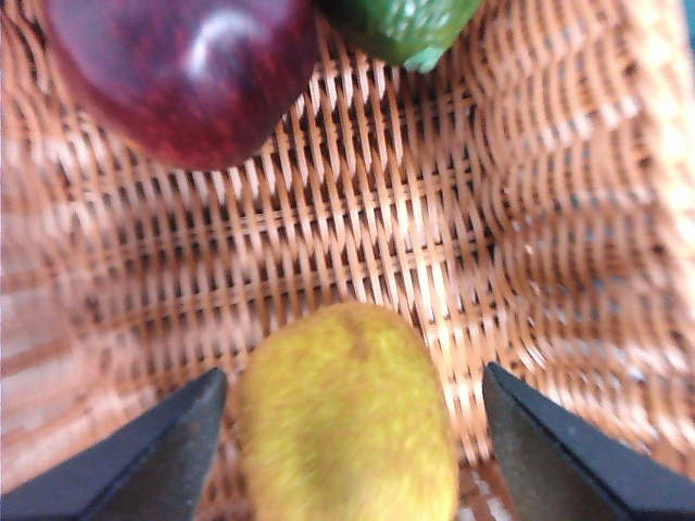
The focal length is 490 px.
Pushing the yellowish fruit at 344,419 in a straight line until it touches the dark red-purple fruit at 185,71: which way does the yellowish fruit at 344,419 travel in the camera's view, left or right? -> left
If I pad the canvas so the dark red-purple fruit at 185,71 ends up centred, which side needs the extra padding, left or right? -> left
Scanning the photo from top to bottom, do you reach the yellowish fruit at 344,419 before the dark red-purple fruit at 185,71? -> no
